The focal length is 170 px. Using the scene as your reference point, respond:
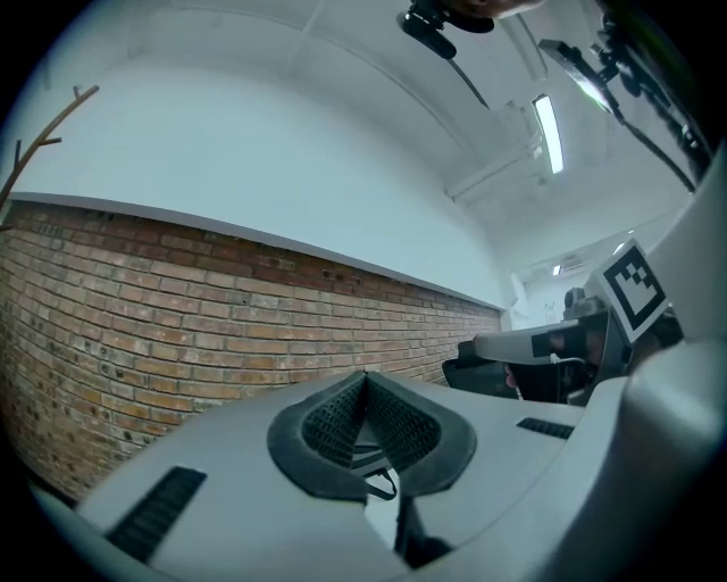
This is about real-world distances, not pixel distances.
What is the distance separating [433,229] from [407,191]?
15.52 inches

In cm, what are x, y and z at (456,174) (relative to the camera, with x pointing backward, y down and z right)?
(-203.3, -164.0, 130.2)

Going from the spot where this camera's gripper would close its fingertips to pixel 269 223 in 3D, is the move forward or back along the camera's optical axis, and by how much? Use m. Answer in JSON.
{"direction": "forward", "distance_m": 0.478}

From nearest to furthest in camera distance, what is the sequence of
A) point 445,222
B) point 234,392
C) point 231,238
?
1. point 234,392
2. point 231,238
3. point 445,222

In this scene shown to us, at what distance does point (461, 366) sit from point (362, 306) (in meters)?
0.787

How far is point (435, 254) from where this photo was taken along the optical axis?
131.1cm

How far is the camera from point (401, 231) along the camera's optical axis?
1.098m

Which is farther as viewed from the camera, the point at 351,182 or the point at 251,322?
the point at 351,182

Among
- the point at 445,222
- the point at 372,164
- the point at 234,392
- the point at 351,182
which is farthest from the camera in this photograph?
the point at 445,222

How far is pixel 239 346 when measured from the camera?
0.544 meters

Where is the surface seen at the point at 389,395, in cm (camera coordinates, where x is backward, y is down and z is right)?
(-8.1, 5.6, 1.2)

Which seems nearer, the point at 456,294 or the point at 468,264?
the point at 456,294

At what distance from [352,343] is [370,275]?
1.355 ft

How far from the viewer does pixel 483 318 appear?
2.077m

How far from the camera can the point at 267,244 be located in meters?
0.699

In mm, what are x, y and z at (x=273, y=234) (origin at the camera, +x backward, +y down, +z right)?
(-593, -205, -352)

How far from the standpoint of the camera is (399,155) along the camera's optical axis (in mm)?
1446

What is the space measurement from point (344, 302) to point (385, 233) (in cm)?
47.5

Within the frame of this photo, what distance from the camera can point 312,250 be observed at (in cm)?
72.6

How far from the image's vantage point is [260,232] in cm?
57.2

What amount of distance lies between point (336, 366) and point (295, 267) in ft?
1.642

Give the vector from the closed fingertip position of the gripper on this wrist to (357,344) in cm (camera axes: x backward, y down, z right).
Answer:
(-74.3, 23.7, -5.0)

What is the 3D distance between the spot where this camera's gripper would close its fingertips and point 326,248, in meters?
0.675

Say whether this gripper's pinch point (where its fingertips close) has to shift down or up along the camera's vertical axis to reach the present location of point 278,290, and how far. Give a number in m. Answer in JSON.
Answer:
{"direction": "up", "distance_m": 0.045}

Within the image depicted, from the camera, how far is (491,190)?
2170mm

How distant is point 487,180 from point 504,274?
213.0cm

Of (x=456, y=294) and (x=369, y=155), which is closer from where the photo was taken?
(x=369, y=155)
